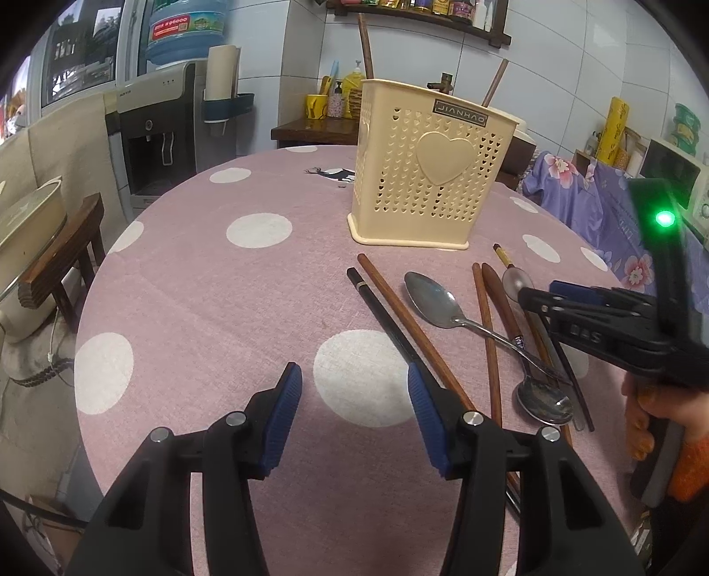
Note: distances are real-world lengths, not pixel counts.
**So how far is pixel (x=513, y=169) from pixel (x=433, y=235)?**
64.5 centimeters

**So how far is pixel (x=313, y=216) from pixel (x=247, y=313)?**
14.9 centimeters

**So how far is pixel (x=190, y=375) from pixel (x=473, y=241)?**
31.2 centimeters

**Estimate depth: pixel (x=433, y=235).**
26.7 centimeters

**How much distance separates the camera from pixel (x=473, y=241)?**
29.9 centimeters

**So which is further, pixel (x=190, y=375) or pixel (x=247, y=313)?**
pixel (x=247, y=313)

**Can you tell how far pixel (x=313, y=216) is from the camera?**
28.8 centimeters

